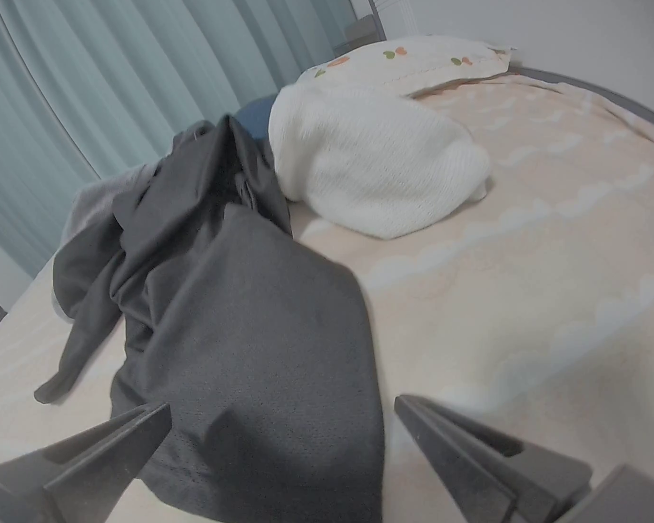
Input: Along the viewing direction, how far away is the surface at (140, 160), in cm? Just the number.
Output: 112.3
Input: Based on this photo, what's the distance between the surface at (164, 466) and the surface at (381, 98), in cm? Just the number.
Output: 25.3
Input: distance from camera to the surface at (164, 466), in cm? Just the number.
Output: 7.4
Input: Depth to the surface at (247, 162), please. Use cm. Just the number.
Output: 17.2
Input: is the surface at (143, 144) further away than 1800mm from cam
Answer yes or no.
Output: No
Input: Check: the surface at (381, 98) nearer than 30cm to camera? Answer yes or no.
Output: Yes
